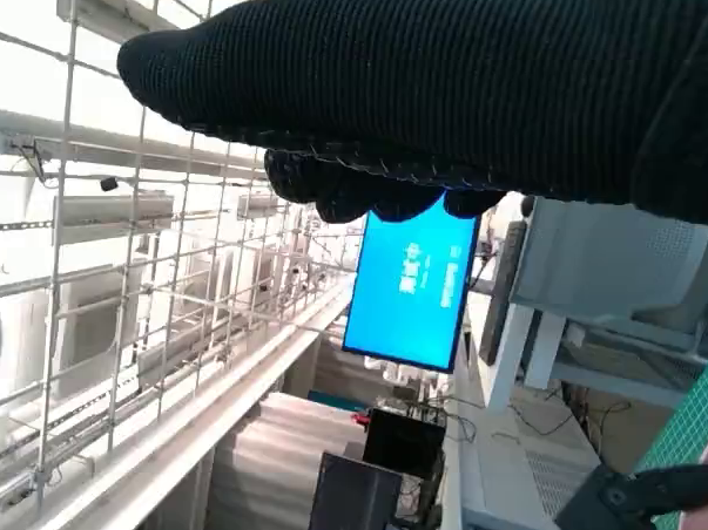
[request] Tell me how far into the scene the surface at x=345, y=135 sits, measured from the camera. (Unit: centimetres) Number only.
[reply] 6.4
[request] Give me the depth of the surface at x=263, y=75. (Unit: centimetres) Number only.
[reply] 6.5
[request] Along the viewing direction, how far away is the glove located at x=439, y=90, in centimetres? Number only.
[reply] 5.7
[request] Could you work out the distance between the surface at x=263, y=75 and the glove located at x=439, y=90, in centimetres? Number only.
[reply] 2.5
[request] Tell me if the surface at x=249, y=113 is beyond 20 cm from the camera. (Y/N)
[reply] N.
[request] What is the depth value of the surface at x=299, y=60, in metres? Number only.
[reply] 0.062
